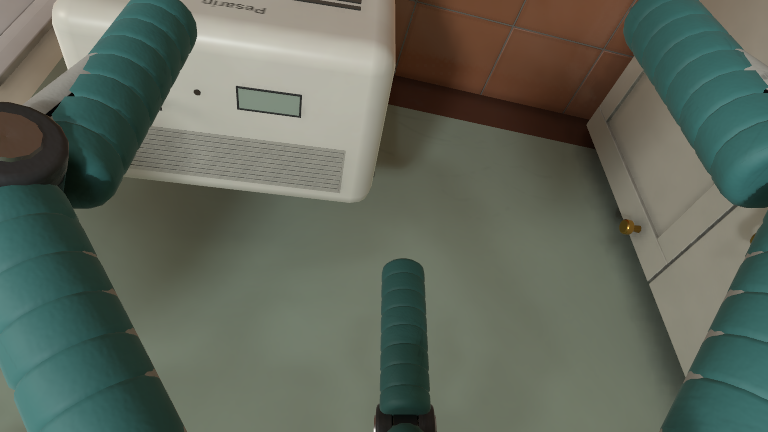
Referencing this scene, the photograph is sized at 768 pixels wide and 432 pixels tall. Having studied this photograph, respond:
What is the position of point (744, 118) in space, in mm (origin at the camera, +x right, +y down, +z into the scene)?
(51, -14, 74)

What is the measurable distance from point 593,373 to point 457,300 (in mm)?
220

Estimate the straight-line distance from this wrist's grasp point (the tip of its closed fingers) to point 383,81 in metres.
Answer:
0.39

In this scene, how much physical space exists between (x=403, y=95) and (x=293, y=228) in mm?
441

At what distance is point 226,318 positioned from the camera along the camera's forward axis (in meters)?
0.67

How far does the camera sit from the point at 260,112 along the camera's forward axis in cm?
52.6

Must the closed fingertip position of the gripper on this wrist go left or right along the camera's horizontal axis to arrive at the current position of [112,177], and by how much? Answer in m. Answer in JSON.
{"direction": "left", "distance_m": 0.045}

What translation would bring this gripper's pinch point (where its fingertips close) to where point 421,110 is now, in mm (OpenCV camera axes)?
(72, -195, 938)

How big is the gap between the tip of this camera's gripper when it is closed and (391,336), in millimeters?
60

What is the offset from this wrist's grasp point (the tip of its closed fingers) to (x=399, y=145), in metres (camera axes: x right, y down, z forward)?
(0.024, -0.111, 0.848)

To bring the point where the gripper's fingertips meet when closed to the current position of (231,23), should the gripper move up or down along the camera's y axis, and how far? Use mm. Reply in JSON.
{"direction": "up", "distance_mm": 155}

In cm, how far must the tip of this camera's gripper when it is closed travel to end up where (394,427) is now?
7.8

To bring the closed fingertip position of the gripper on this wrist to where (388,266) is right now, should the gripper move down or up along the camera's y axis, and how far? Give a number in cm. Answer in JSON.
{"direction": "down", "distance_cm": 3.8}

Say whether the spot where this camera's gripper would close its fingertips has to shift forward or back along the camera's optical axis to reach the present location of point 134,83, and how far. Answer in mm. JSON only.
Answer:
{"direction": "back", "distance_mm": 44}

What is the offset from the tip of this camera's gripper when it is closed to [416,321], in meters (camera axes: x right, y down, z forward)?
(0.004, 0.053, 0.023)

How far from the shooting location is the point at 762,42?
705mm

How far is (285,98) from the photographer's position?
51.3cm

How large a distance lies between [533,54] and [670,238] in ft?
1.60

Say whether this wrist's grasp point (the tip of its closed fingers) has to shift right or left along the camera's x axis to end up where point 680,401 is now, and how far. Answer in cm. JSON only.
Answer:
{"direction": "right", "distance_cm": 2.9}

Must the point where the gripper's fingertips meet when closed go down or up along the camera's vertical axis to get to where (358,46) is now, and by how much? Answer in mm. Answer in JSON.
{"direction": "up", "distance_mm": 137}
